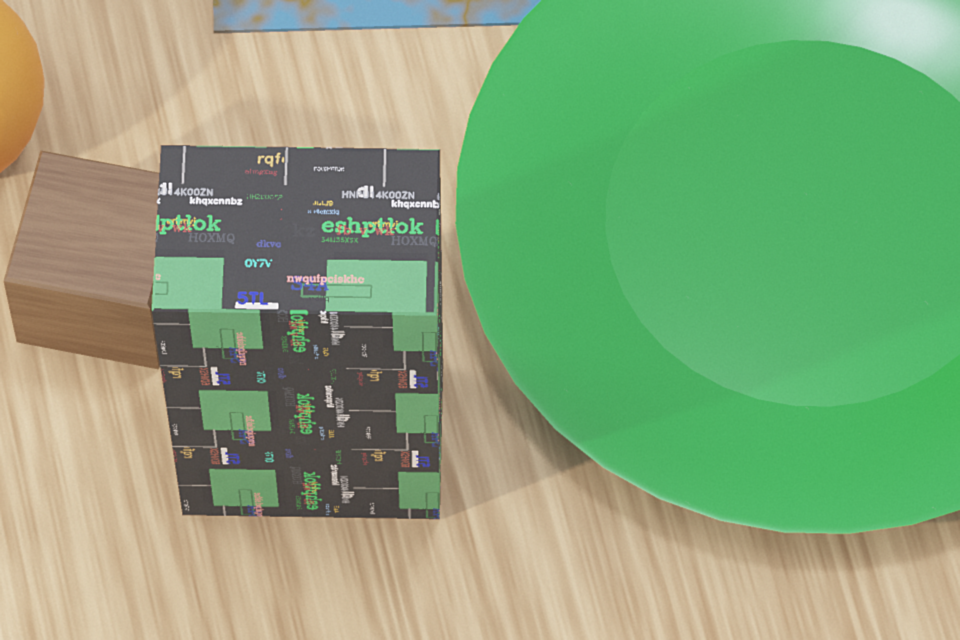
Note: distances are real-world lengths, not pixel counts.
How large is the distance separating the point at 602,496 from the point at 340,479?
102 millimetres

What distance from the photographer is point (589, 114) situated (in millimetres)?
1698

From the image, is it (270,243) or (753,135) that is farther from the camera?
(753,135)

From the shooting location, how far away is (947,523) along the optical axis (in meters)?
1.638

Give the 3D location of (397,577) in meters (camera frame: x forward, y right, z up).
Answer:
(1.628, -0.030, -0.093)

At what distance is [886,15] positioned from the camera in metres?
1.717

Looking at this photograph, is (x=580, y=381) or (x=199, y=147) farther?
(x=580, y=381)

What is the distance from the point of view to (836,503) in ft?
5.321

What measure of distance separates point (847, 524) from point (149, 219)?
27.5 centimetres

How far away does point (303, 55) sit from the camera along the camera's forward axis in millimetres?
1721

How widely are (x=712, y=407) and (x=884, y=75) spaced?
156mm

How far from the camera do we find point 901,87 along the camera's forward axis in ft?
5.604

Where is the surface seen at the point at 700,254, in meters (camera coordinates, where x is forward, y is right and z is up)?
(1.678, 0.082, 0.024)

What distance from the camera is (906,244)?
5.510ft

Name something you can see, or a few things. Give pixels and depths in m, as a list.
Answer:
- block (86, 260): 1.623 m

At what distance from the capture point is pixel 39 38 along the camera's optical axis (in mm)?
1724

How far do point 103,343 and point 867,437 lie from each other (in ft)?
0.926
